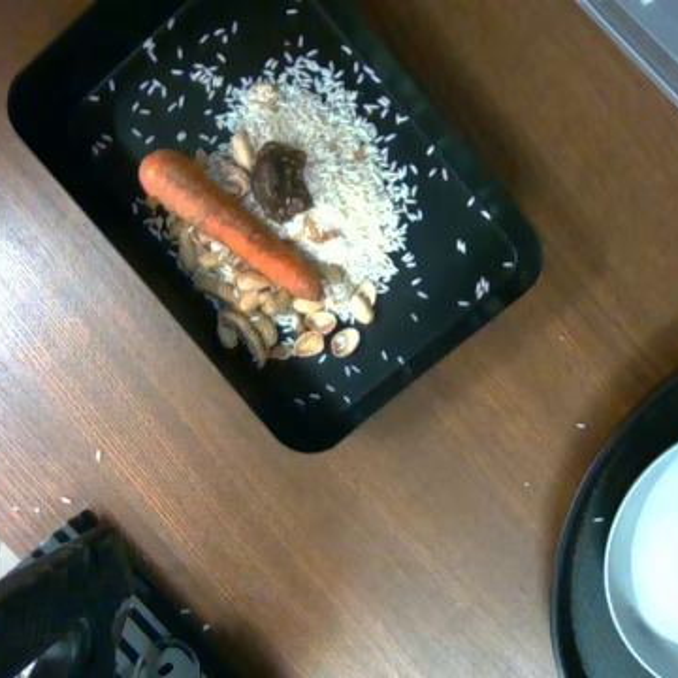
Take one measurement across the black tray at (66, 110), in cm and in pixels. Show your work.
Physical span ≈ 19.2 cm
Edges: (148, 283), (402, 70)
Span in pixels = √((402 − 148)² + (283 − 70)²) = 331 px
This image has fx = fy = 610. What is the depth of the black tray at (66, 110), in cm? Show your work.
Depth = focal length × physical span ÷ span in pixels = 610 × 19.2 ÷ 331 = 35.4 cm
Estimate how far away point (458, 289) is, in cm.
37.4
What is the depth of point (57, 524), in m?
0.399
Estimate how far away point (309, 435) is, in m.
0.381
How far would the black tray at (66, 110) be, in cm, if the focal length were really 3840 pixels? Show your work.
Depth = focal length × physical span ÷ span in pixels = 3840 × 19.2 ÷ 331 = 222.7 cm
